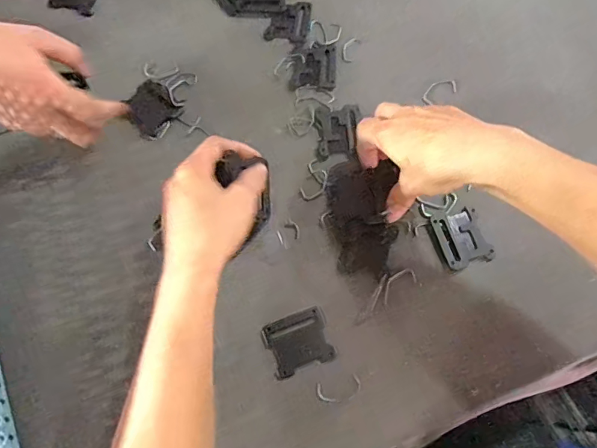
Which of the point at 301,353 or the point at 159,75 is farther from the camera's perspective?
the point at 159,75

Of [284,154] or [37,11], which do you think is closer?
[284,154]

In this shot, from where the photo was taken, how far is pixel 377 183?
0.398 m

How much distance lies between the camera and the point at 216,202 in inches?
12.19

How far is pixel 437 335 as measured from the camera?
14.10 inches

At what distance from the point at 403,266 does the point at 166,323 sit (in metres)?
0.197

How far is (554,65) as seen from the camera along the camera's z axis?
0.448m

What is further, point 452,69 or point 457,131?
point 452,69

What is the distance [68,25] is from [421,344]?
46.3cm

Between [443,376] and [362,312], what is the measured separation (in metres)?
0.079

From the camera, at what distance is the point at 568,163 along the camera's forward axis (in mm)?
279

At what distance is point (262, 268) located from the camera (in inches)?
14.98

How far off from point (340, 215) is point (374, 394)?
0.149 metres

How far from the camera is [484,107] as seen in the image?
43.5 cm

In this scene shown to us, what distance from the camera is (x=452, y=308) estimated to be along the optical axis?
36.5cm

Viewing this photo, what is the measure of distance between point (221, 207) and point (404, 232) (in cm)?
16.5

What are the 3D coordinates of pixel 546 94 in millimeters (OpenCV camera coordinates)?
(243, -127, 440)

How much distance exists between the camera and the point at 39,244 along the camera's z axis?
1.283ft

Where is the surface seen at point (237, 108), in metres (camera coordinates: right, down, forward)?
(-0.058, -0.110, 0.440)

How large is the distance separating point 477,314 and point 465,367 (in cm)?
4.4

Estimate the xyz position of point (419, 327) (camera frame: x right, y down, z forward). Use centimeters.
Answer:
(9.7, 8.4, 36.0)

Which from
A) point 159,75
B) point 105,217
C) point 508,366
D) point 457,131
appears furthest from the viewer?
point 159,75

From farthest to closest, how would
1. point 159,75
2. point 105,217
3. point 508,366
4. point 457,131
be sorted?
1. point 159,75
2. point 105,217
3. point 508,366
4. point 457,131
